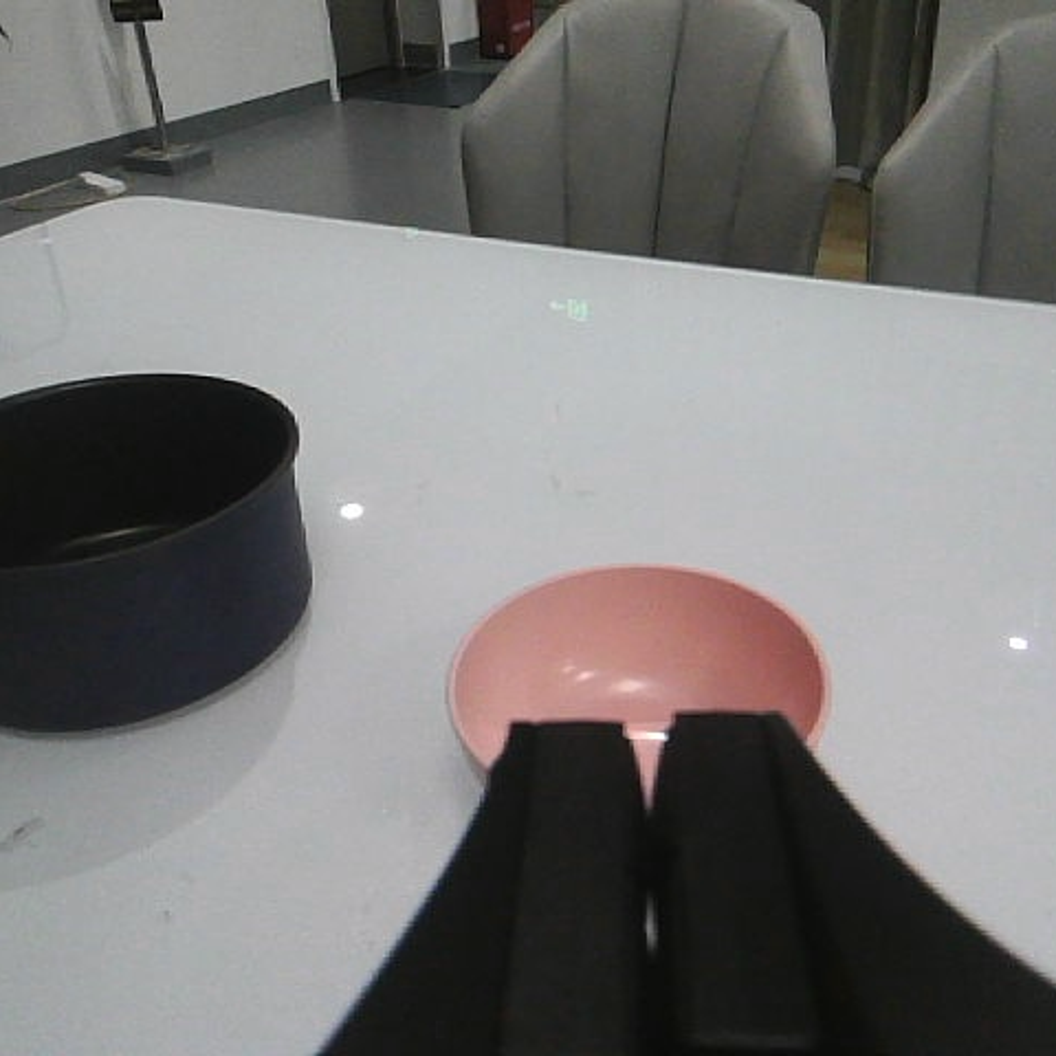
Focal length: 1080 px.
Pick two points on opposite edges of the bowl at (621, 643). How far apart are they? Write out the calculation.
True size ≈ 13.2 cm
Edge pixels: (449, 676), (826, 676)
Size in the image = 826 − 449 = 377 px
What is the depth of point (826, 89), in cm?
127.1
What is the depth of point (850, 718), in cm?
44.6
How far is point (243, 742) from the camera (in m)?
0.43
